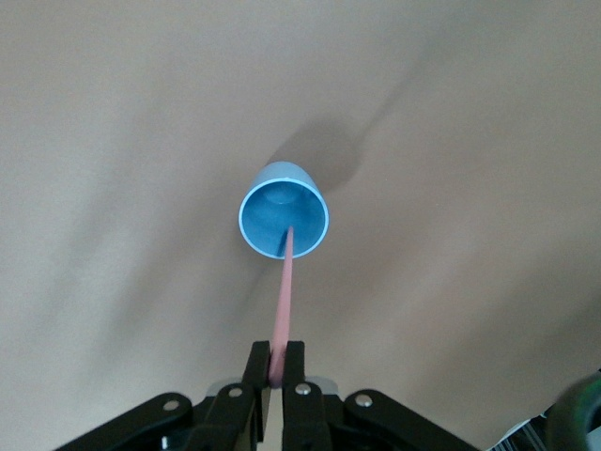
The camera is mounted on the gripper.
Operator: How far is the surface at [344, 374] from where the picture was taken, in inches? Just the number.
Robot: 21.3
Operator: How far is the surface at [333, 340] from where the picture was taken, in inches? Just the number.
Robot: 20.2
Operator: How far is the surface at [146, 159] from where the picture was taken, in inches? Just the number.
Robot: 15.3
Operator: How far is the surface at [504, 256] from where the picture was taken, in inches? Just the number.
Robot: 18.7
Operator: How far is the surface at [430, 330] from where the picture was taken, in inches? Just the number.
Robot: 20.4
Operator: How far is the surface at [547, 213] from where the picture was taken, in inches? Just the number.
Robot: 17.8
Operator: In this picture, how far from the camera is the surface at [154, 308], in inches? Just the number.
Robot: 18.4
